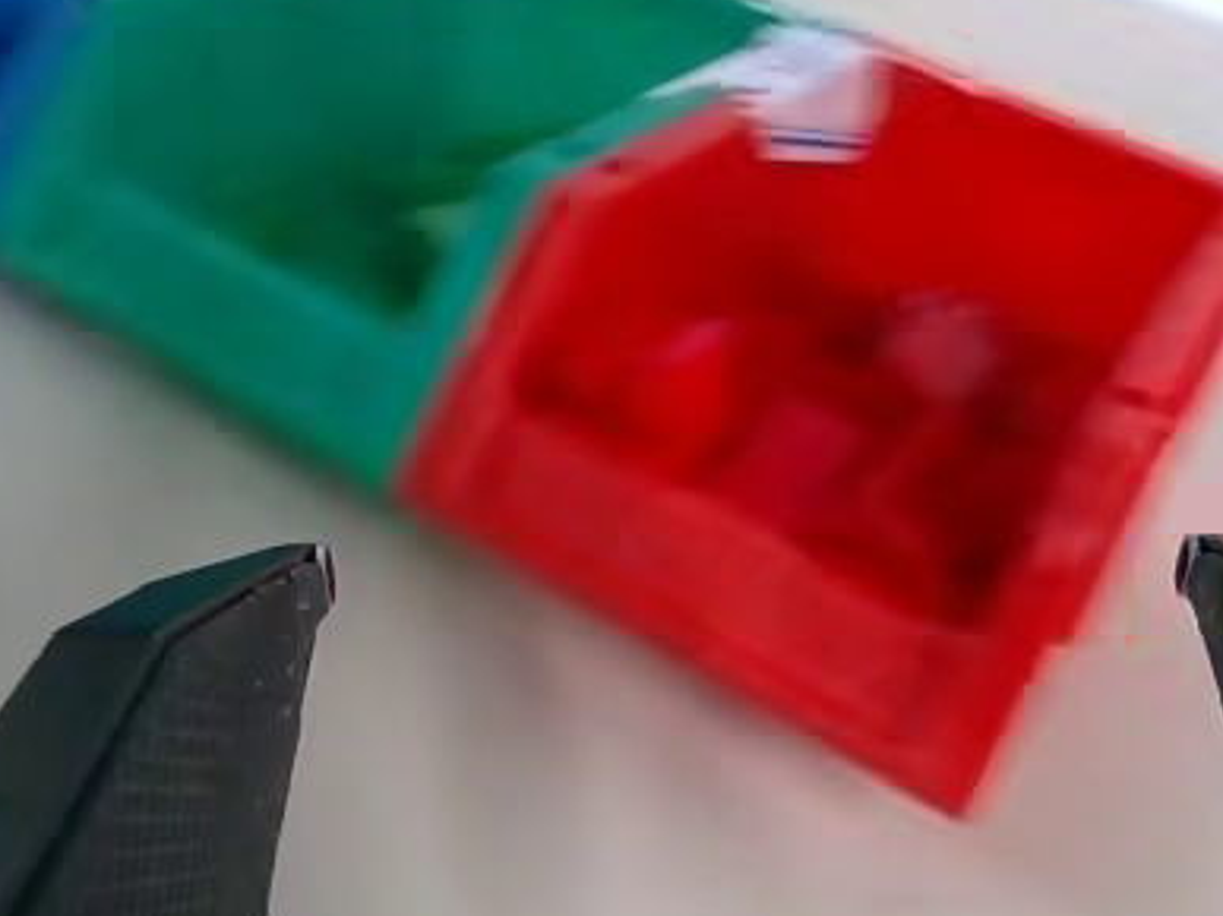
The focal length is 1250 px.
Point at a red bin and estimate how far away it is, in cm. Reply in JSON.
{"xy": [829, 421], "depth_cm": 25.9}
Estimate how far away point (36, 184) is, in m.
0.25
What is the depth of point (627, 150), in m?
0.24
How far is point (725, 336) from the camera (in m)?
0.26
